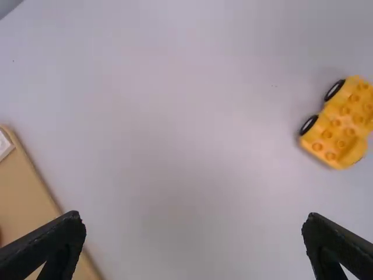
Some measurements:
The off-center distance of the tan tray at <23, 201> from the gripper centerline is 22.4 centimetres to the left.
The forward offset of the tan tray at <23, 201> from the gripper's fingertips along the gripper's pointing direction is 16.5 centimetres.
